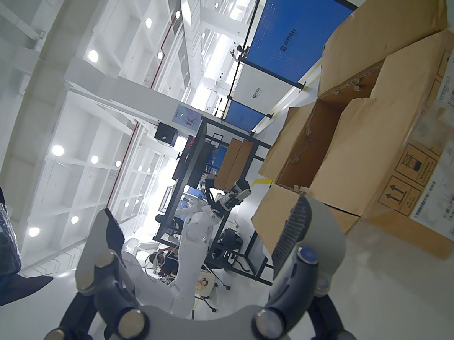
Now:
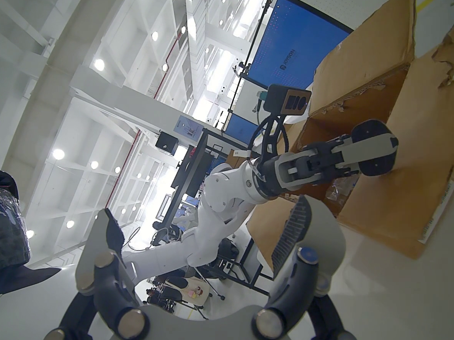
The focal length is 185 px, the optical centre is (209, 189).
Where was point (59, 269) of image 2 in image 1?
[52, 278]
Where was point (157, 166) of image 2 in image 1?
[158, 158]
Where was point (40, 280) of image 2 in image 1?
[31, 292]
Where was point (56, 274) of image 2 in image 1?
[49, 282]
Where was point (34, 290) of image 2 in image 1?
[25, 302]
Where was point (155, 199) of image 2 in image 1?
[157, 191]
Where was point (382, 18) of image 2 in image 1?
out of view
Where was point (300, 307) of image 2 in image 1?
on the gripper
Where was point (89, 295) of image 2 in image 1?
on the gripper
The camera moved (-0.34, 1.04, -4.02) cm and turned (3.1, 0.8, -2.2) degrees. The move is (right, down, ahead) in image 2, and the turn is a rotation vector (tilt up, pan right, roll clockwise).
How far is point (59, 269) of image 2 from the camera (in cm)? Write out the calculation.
In image 1: (52, 278)
Lens distortion: too large to triangulate
Depth by eye ≈ 35.4 cm
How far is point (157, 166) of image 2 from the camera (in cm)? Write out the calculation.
In image 1: (158, 158)
Lens distortion: small
Corrected for the turn = (158, 158) rotated by (-3.1, -0.8, 2.2) degrees = (157, 166)
Disparity in x = 157 - 157 = 0 px, too small to triangulate
Depth by eye ≈ 613.7 cm
